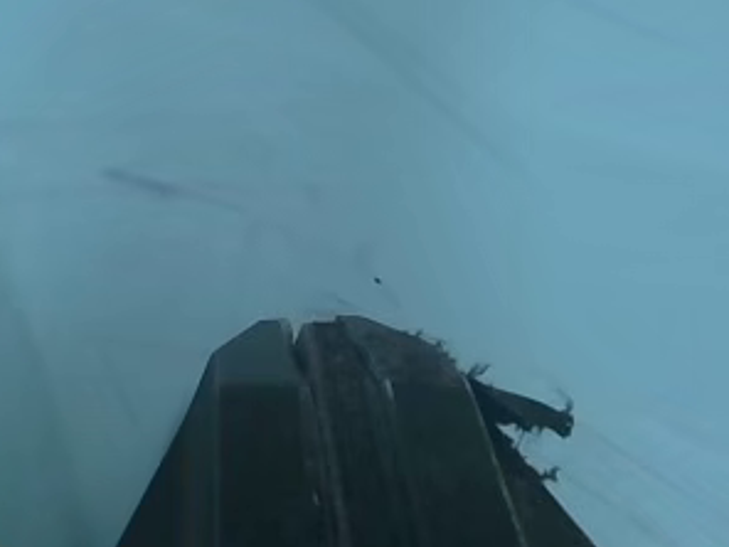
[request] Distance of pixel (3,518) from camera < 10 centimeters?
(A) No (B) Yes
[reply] B
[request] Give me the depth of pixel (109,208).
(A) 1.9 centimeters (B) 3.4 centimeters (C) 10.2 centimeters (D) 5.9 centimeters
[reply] C
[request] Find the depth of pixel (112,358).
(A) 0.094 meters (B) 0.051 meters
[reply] A
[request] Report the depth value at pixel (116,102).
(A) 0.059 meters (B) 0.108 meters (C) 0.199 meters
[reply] B
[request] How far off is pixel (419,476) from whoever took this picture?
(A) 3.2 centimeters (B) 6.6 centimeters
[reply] B
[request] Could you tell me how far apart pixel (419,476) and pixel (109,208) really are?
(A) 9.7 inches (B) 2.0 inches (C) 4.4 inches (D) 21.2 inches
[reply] B
